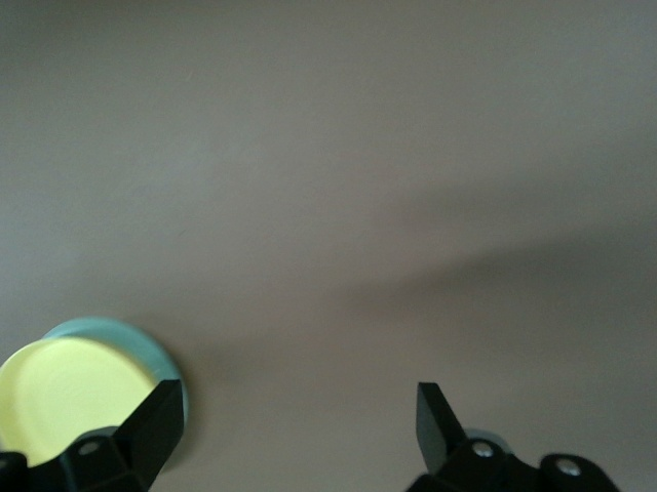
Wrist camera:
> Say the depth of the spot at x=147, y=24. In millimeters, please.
Close to 348 millimeters.
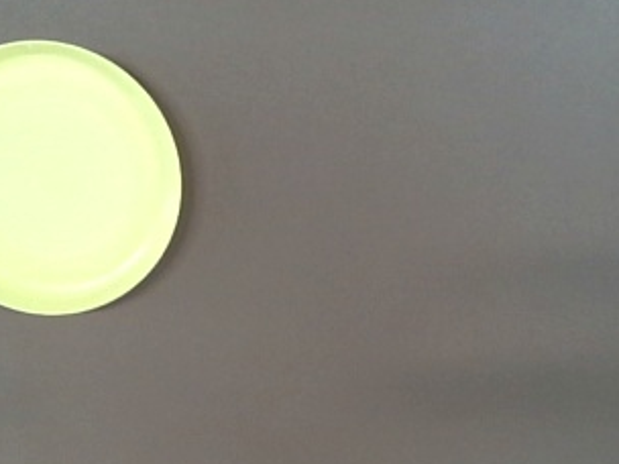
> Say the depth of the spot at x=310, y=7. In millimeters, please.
Close to 535 millimeters.
